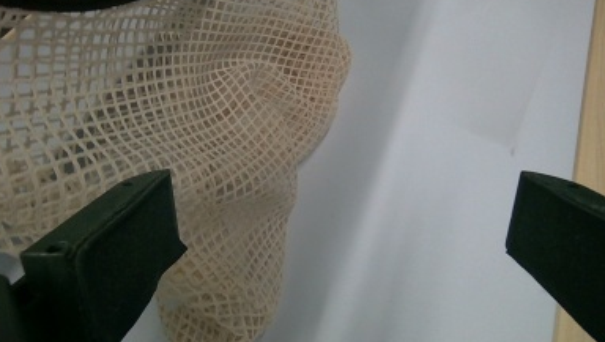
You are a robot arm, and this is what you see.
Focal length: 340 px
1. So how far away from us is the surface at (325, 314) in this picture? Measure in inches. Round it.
Somewhere near 8 in.
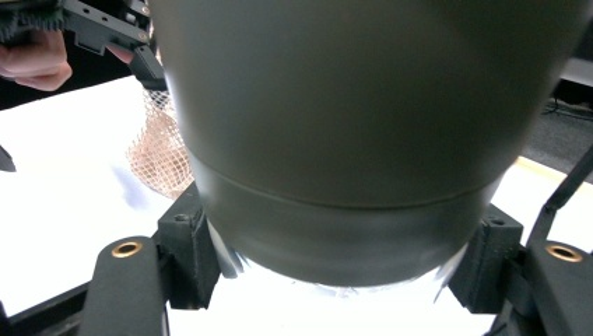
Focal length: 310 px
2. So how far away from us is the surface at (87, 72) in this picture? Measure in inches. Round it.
Somewhere near 37 in.
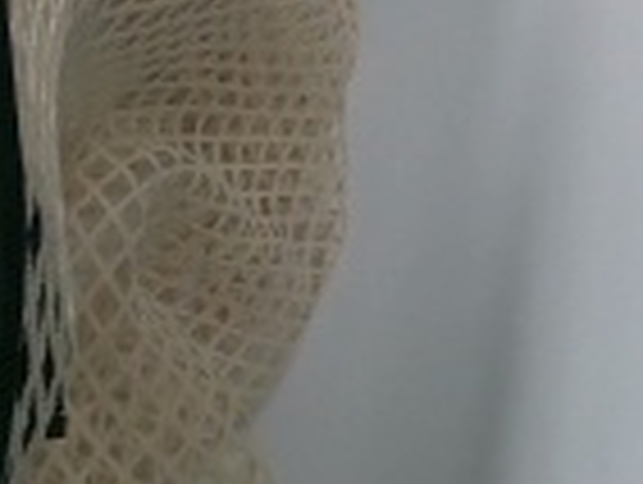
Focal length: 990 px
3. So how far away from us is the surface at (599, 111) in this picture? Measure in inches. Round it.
Somewhere near 10 in.
